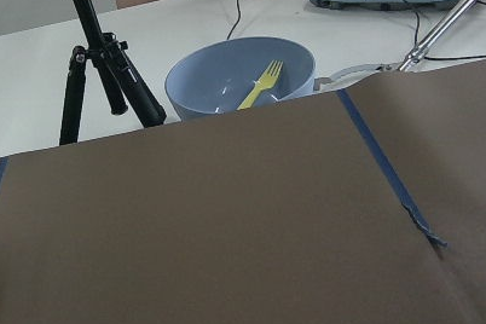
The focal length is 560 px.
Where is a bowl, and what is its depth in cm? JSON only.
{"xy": [213, 79], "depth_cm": 80.1}
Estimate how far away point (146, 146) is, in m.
0.621
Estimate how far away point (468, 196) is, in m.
0.462
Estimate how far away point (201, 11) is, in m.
1.173
